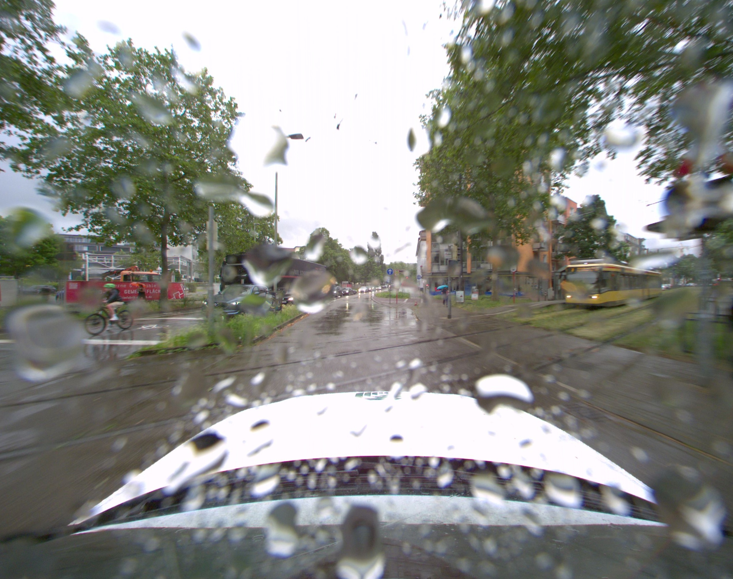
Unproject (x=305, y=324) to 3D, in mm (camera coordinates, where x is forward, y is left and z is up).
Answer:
(11409, 2449, -1399)

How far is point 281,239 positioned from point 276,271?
27.7 m

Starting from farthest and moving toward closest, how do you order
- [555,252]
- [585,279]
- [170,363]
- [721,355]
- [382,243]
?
[555,252] > [382,243] > [585,279] > [170,363] > [721,355]

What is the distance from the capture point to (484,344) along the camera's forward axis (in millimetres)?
7381

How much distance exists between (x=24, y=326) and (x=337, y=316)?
55.4 m

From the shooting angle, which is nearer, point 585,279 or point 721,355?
point 721,355

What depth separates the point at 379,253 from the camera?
24.9 meters

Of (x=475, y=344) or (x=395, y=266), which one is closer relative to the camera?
(x=475, y=344)

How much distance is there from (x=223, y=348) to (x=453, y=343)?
6.02 m

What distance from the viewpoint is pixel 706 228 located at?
4.13 m

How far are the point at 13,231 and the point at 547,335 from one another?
154 ft

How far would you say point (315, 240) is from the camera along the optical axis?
67414 mm

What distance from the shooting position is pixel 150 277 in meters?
25.0

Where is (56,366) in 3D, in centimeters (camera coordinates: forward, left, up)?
(573, 612, -150)

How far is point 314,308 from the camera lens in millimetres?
19124

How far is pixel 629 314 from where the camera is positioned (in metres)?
14.3

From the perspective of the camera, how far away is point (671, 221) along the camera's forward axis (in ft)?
14.4

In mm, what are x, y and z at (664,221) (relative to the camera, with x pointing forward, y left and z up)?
(4443, -4892, 1101)

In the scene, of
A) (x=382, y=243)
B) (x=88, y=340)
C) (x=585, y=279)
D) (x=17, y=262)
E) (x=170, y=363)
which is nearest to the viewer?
(x=170, y=363)

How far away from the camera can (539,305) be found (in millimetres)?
18089

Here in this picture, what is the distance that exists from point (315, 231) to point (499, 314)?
5925cm

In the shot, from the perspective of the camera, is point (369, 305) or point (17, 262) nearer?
point (369, 305)

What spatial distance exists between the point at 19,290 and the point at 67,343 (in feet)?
48.6
